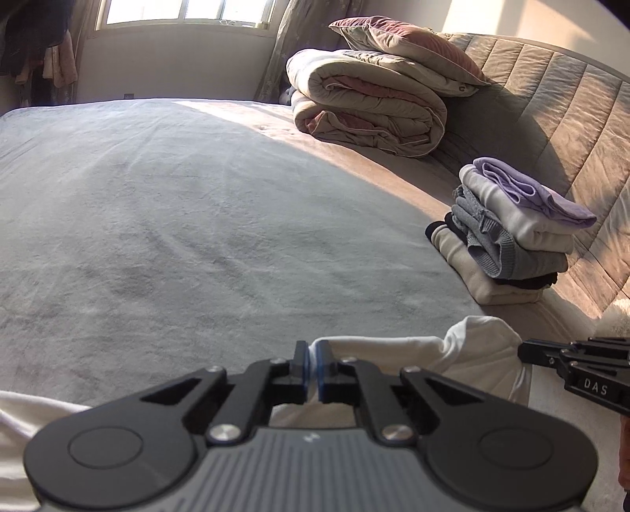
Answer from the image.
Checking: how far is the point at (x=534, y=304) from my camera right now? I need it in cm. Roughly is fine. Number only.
40
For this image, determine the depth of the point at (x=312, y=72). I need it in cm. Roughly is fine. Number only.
69
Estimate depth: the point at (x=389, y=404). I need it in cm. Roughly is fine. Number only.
7
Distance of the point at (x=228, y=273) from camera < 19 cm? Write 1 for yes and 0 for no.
0
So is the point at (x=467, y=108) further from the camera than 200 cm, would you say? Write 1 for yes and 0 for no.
0
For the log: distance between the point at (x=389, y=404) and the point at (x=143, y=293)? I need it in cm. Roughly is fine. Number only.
24
